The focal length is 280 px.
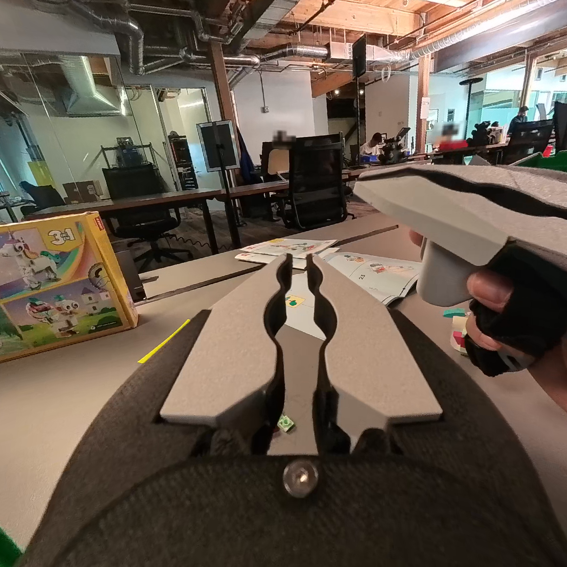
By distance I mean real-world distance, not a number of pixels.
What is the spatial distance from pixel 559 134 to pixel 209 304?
2.33 m

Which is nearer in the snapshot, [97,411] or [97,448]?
[97,448]

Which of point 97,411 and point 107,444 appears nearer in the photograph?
point 107,444

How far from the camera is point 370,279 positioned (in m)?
0.39

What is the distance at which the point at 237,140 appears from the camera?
16.443 feet

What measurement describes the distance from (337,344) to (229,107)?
5.54 meters

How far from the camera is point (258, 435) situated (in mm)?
189

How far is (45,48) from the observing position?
370.0 centimetres

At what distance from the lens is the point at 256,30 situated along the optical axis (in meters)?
4.09

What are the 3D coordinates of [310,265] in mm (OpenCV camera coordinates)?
(13, -8, 129)

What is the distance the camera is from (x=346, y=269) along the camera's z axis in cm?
42.5

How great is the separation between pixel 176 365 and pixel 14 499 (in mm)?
201

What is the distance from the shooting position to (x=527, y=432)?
16.2cm

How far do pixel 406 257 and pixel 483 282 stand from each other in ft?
1.24

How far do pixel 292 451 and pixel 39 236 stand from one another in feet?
1.06

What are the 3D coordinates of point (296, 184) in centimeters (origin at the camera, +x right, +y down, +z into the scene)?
(11.1, -74.7, 216.3)

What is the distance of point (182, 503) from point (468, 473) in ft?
0.17

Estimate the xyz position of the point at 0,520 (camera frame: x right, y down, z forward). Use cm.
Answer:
(-16.0, 13.5, 17.3)

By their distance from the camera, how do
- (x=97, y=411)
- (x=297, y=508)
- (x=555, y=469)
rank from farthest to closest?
(x=97, y=411) > (x=555, y=469) > (x=297, y=508)

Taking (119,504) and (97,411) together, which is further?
(97,411)

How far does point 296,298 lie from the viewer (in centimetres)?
37.5

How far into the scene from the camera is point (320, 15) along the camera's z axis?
4.99 metres

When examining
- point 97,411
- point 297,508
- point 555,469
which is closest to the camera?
point 297,508
